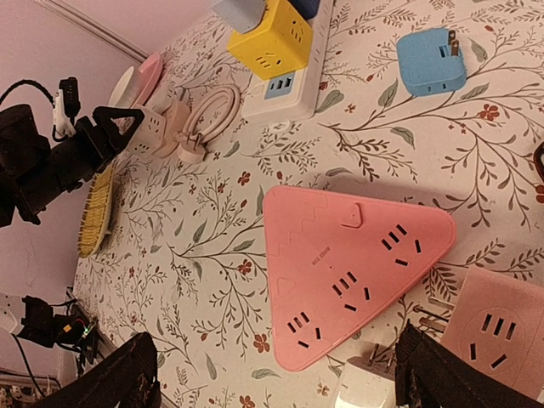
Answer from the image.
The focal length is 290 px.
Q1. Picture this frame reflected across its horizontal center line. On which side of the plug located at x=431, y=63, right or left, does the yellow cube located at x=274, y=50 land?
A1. left

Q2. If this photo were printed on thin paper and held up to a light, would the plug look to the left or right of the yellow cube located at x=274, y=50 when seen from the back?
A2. left

